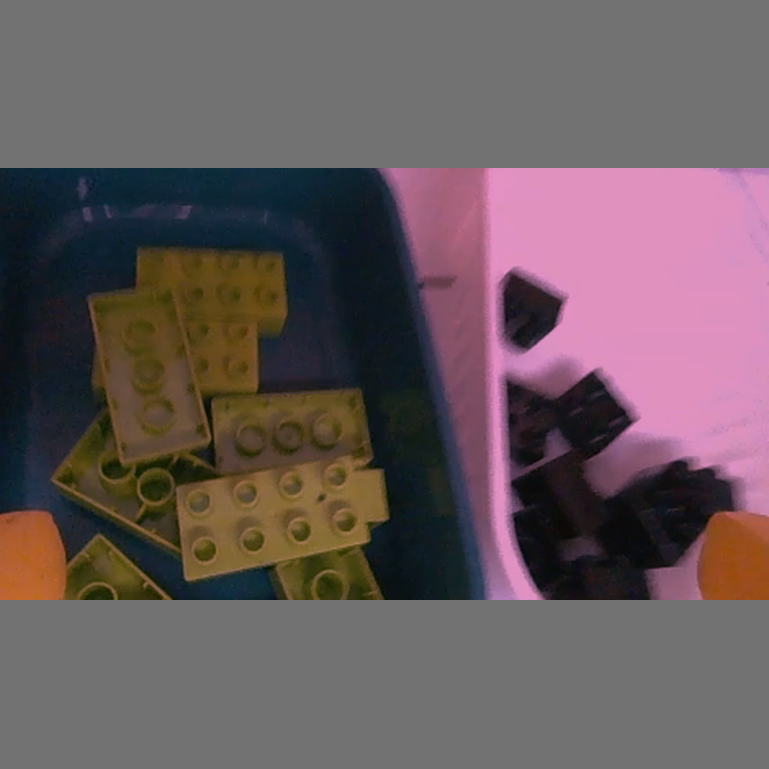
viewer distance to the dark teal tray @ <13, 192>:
24.8 cm
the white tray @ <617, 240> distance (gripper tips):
33.2 cm
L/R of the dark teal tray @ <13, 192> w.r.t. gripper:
Left
